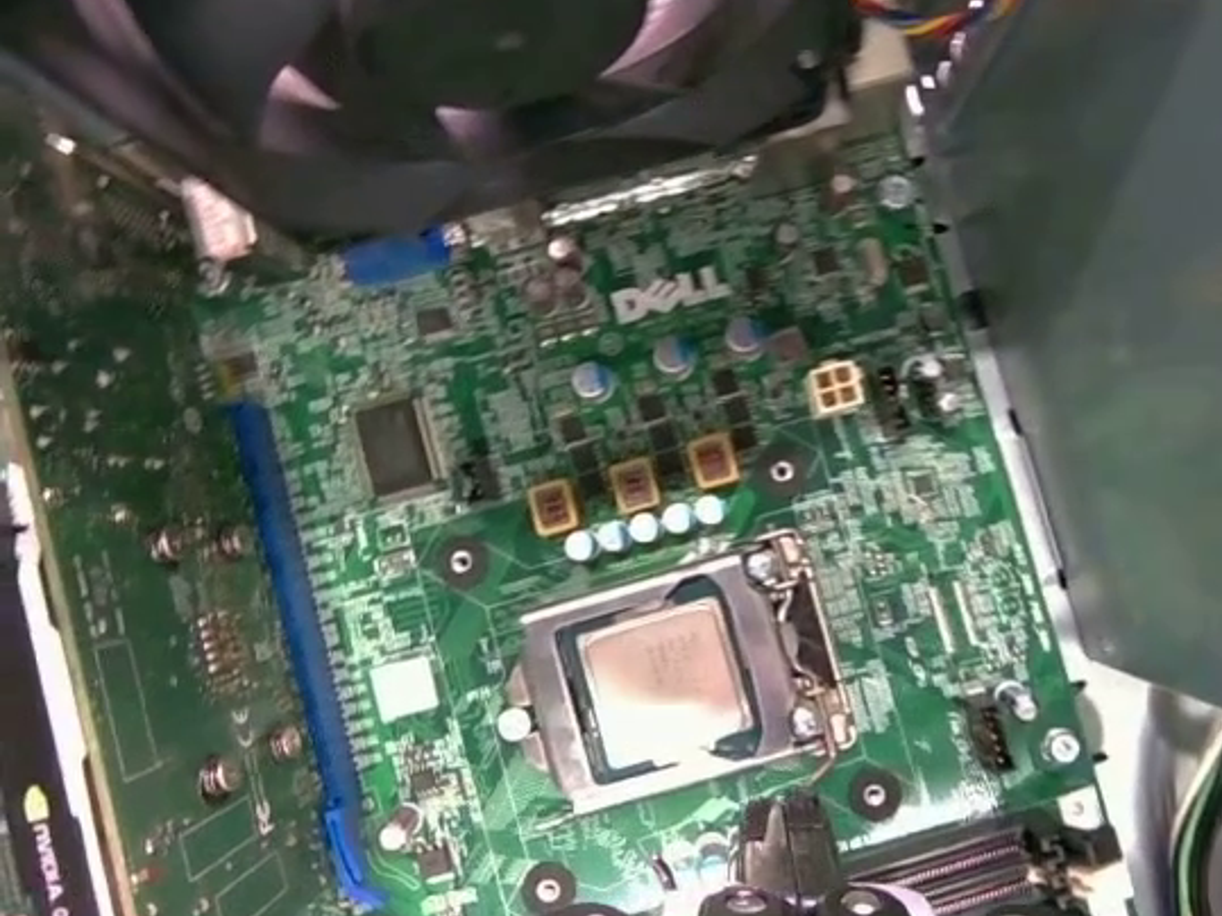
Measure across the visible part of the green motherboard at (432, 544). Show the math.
Physical size ≈ 17.9 cm
Edges: (67, 629), (986, 416)
Size in pixels = sqrt((986 - 67)^2 + (629 - 416)^2) = 943 px
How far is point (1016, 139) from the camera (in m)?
0.174
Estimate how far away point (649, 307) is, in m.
0.208
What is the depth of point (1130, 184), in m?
0.139
